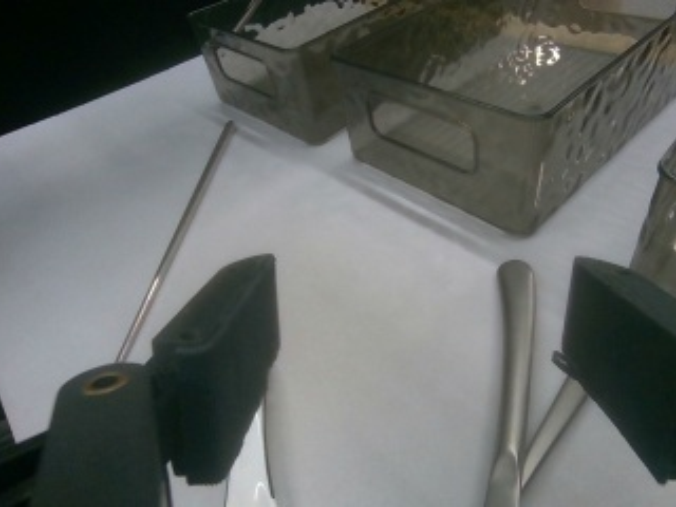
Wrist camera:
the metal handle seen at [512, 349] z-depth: 0.204 m
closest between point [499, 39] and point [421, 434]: point [421, 434]
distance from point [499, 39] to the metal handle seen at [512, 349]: 0.322 m
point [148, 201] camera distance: 0.352 m
